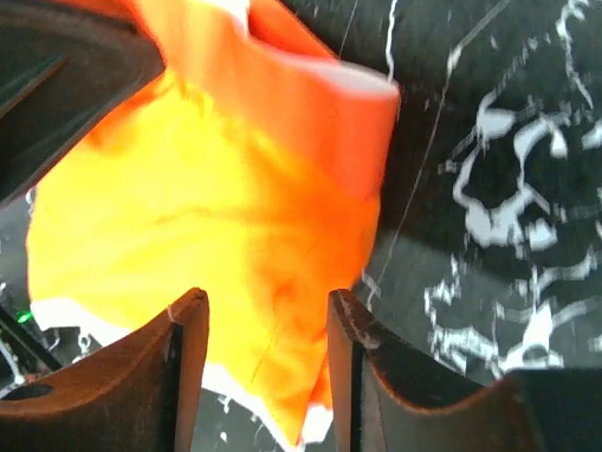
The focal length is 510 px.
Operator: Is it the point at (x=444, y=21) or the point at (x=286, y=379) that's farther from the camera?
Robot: the point at (x=286, y=379)
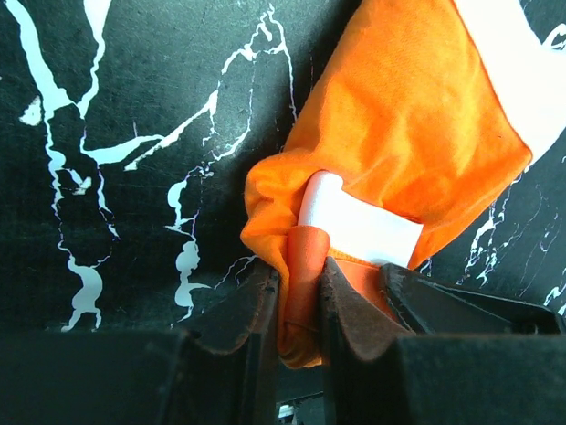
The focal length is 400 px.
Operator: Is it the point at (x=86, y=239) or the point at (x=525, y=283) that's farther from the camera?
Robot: the point at (x=525, y=283)
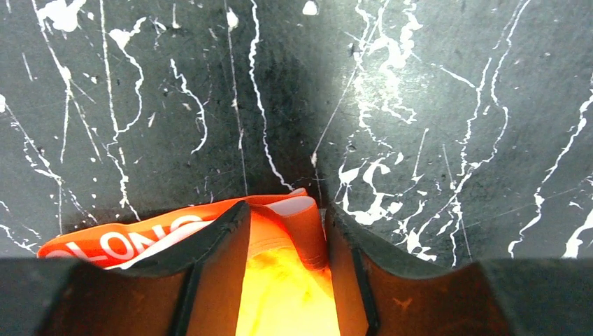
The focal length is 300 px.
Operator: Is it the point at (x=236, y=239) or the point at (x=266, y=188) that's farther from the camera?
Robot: the point at (x=266, y=188)
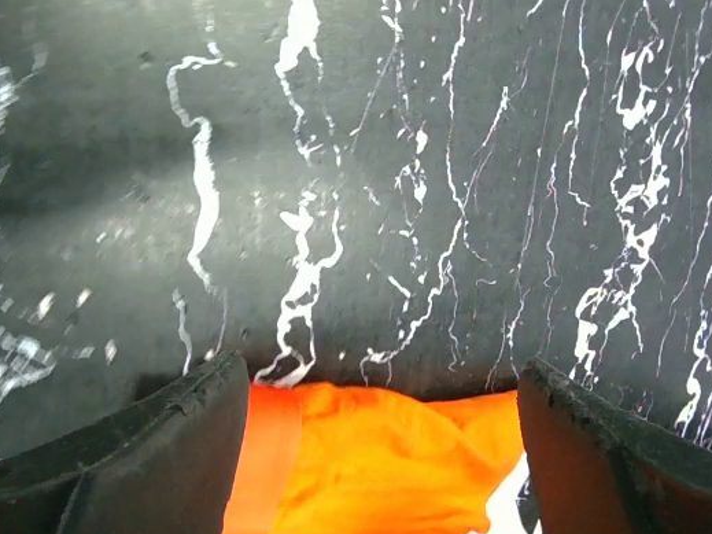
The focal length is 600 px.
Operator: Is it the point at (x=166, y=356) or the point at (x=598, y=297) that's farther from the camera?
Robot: the point at (x=598, y=297)
